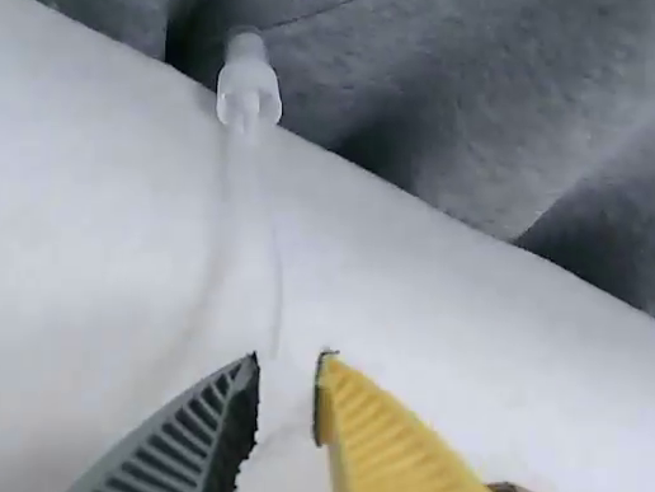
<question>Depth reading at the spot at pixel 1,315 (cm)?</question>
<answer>15.5 cm</answer>
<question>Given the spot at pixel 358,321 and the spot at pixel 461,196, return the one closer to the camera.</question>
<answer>the spot at pixel 358,321</answer>
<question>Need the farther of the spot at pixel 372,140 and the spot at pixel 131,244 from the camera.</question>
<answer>the spot at pixel 372,140</answer>
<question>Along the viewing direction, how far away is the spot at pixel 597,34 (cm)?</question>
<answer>18.3 cm</answer>
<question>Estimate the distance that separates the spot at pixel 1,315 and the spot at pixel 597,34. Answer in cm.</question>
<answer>19.4 cm</answer>
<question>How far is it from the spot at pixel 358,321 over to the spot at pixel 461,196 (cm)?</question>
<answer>7.7 cm</answer>
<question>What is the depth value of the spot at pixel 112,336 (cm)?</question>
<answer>16.5 cm</answer>
